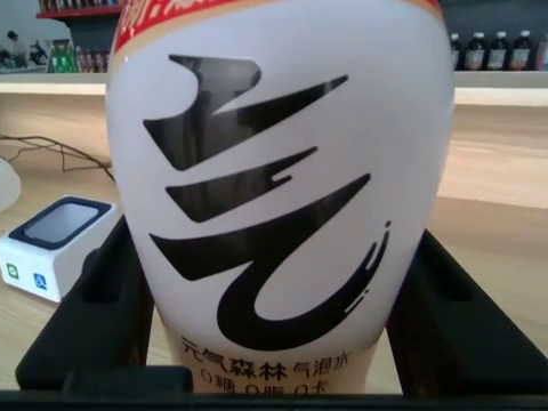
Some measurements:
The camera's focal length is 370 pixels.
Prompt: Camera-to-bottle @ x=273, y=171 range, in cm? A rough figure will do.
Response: 6 centimetres

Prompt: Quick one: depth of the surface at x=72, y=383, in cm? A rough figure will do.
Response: 6 centimetres

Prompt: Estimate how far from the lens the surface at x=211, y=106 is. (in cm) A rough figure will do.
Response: 6 centimetres

